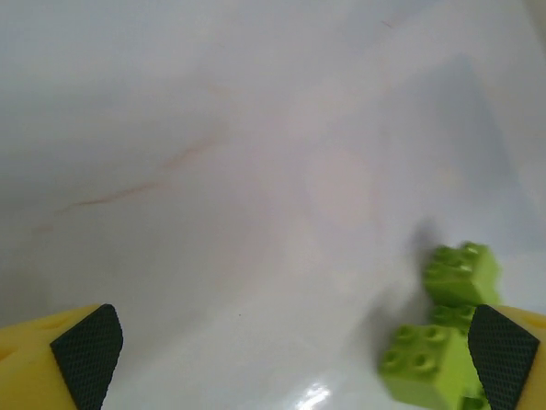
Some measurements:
**Question:** Determine whether the gripper is lined up with the lime-green brick at (460, 276) to a tolerance of 0.05 meters.
**Answer:** No

**Question:** fingertips to the lime-green brick at (460, 276), forward component along the gripper's pointing direction only? Use a full sentence.
**Answer:** Along where the gripper points, the separation between its tips and the lime-green brick at (460, 276) is 0.089 meters.

